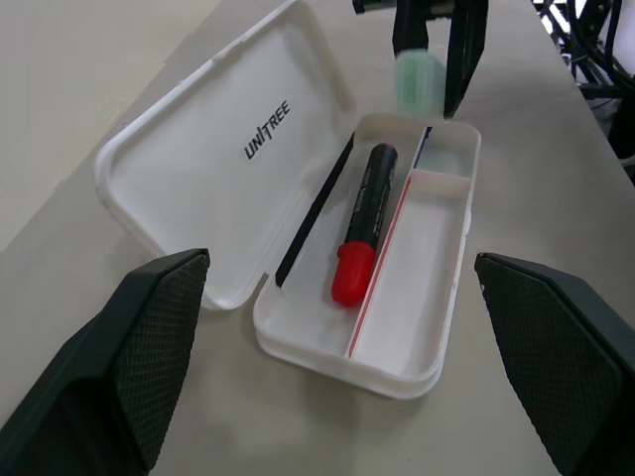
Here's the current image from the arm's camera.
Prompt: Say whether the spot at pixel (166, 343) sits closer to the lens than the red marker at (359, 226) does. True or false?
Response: True

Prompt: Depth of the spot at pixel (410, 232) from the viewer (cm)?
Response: 22.1

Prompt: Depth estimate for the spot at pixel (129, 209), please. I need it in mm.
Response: 146

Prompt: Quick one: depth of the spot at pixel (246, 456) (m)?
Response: 0.141

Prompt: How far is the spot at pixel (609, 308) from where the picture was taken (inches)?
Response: 2.6

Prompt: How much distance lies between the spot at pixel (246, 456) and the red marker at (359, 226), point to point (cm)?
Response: 12.3

